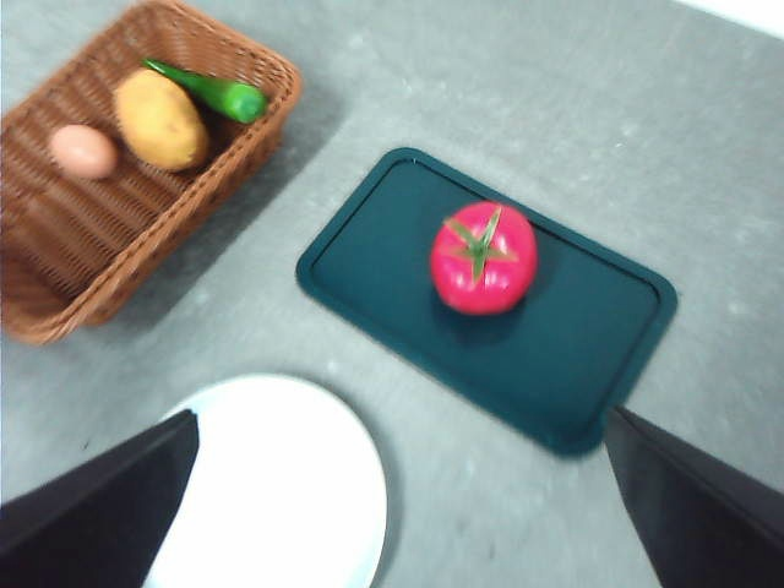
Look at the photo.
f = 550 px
Sliding the camera sideways to centre the dark tray at [576, 355], which way should it move, right or left?
Answer: Right.
Would a leftward sideways sweep of the gripper, in the camera's view, be the direction that could clip the egg at [83, 151]?
Answer: Yes.
If you flipped this picture across its vertical axis, on which side of the tomato at [483, 257] would the egg at [83, 151] be: left or right?
Answer: Right.
To crop the tomato at [483, 257] out of the photo while keeping the egg at [83, 151], which edge should you trim from: top or bottom?
Answer: Bottom.
If you scatter-plot the objects' pixel coordinates on matplotlib's default y-up axes without inverting them, which of the tomato at [483, 257] or the egg at [83, 151] is plotted higher?
Answer: The tomato.
